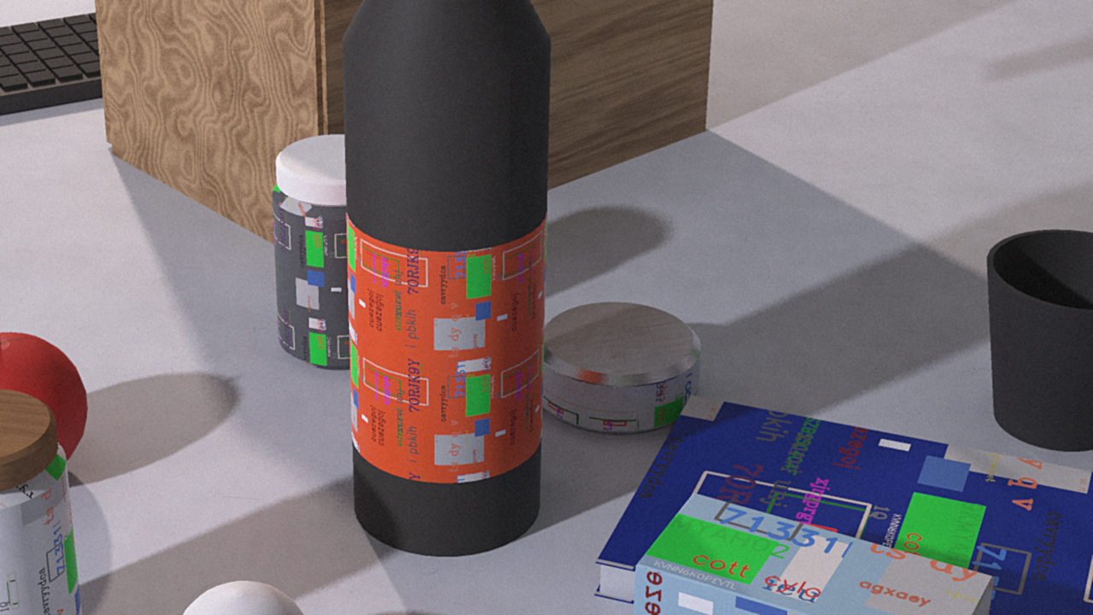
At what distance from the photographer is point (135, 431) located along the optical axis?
3.410 ft

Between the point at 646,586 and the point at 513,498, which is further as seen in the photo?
the point at 513,498

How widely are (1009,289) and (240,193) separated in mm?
469

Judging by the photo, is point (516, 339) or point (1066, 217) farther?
point (1066, 217)

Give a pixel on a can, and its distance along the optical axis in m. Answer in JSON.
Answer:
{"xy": [619, 367], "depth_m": 1.036}

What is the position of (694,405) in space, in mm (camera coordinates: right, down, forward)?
(74, 49, 1038)

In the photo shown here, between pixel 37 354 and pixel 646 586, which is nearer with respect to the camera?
pixel 646 586

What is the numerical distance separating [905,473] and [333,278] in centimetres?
30.4

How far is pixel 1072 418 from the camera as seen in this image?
1.029m

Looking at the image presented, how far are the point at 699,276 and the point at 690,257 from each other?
0.080 ft

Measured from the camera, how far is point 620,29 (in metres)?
1.296

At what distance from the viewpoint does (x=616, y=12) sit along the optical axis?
4.227 ft

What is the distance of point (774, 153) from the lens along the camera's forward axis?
136.2 cm

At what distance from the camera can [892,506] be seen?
3.154ft

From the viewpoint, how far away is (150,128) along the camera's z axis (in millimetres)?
1291

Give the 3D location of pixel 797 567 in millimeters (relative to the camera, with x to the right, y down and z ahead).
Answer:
(99, 102, 822)

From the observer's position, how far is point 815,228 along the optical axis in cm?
126.3

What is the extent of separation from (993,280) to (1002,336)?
29 mm
